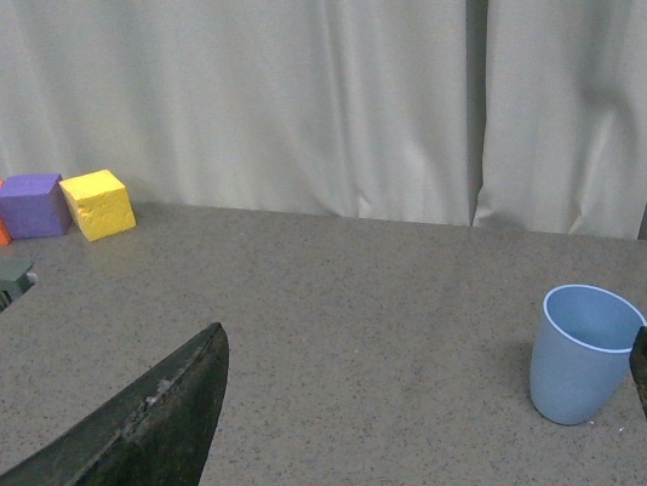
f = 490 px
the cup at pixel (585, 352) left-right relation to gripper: right
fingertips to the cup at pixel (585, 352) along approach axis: 18.0 centimeters
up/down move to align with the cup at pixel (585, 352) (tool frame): down 16.2 centimeters
